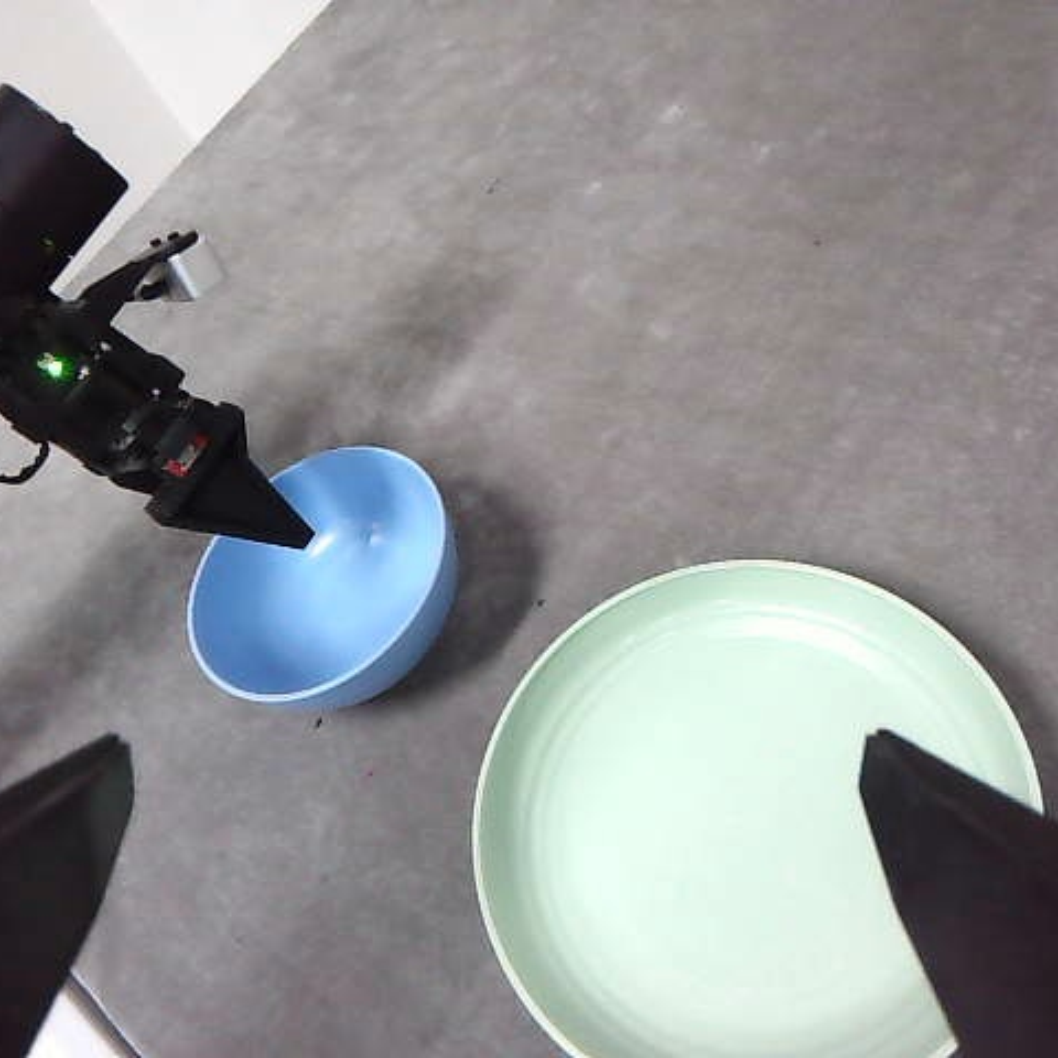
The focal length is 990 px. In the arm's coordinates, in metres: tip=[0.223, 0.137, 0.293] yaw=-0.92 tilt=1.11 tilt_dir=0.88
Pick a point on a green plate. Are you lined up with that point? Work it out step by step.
Green plate: at (752, 805)
Spot straight below the gripper: below the image
Gap right in the image: about -0.011 m
Gap up in the image: about 0.101 m
Image right, in the arm's axes = (cos(yaw), sin(yaw)) = (cos(-0.92), sin(-0.92)) = (0.606, -0.796)
Image up, in the arm's axes = (-sin(yaw), cos(yaw)) = (0.796, 0.606)
Move = gap right * image right + gap up * image up = -0.011 * (0.606, -0.796) + 0.101 * (0.796, 0.606) = (0.074, 0.070) m
Goal = tip + move = (0.223, 0.137) + (0.074, 0.070) = (0.297, 0.207) m
Distance to move = sqrt(0.074^2 + 0.070^2) = 0.102 m
Lined up (within 0.02 m)? 0.102 >= 0.02, so no
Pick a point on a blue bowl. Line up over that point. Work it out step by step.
Blue bowl: at (338, 596)
Spot straight below the gripper: below the image
Gap right in the image: about -0.193 m
Gap up in the image: about 0.232 m
Image right, in the arm's axes = (cos(yaw), sin(yaw)) = (cos(-0.92), sin(-0.92)) = (0.606, -0.796)
Image up, in the arm's axes = (-sin(yaw), cos(yaw)) = (0.796, 0.606)
Move = gap right * image right + gap up * image up = -0.193 * (0.606, -0.796) + 0.232 * (0.796, 0.606) = (0.068, 0.294) m
Goal = tip + move = (0.223, 0.137) + (0.068, 0.294) = (0.291, 0.431) m
Distance to move = sqrt(0.068^2 + 0.294^2) = 0.302 m
Lined up already (within 0.02 m)? 0.302 >= 0.02, so no
